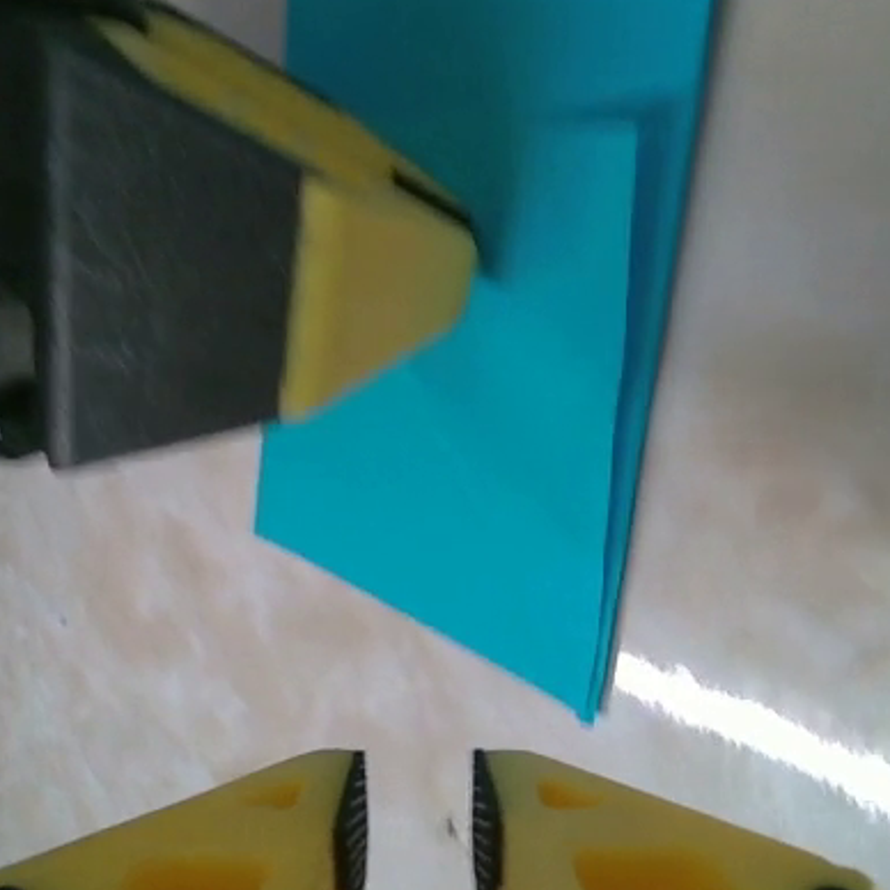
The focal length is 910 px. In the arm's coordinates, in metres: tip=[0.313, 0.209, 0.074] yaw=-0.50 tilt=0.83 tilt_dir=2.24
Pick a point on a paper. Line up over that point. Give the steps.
Paper: pixel (514, 35)
Spot straight below the gripper: (718, 633)
Error right in the image ≈ -0.039 m
Error up in the image ≈ 0.094 m
Image right, in the arm's axes = (cos(yaw), sin(yaw)) = (cos(-0.50), sin(-0.50)) = (0.878, -0.479)
Image up, in the arm's axes = (-sin(yaw), cos(yaw)) = (0.479, 0.878)
Move = error right × image right + error up × image up = -0.039 × (0.878, -0.479) + 0.094 × (0.479, 0.878) = (0.011, 0.101) m
Goal = tip + move = (0.313, 0.209) + (0.011, 0.101) = (0.324, 0.310) m
Length of the move = √(0.011² + 0.101²) = 0.102 m
Lined up to begin with (within 0.02 m)? 0.102 ≥ 0.02, so no
